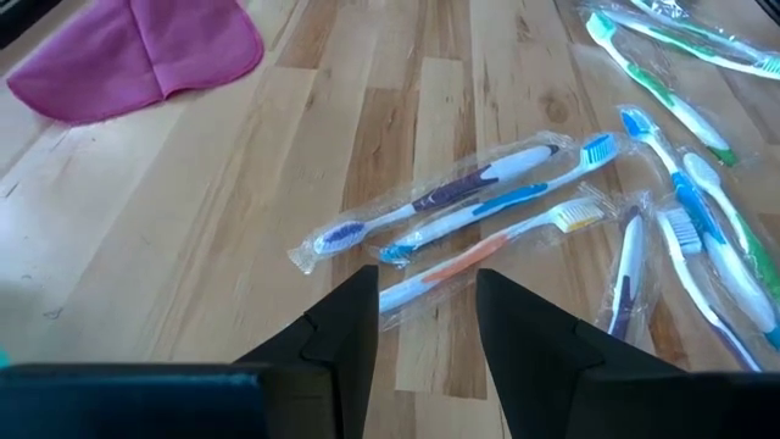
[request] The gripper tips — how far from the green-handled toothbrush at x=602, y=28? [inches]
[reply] ~15.0 in.
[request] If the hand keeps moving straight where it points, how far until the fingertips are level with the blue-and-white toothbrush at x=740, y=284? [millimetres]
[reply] ~92 mm.
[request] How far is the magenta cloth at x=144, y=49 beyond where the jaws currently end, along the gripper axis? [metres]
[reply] ~0.265 m.
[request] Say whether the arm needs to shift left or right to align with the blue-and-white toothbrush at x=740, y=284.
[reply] Right.
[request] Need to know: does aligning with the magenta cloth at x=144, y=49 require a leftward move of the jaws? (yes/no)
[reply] Yes.
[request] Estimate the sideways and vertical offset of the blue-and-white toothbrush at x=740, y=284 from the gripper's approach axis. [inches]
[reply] 7.0 in right, 1.9 in down.
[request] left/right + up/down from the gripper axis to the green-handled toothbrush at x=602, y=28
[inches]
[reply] 7.4 in right, 4.0 in up.
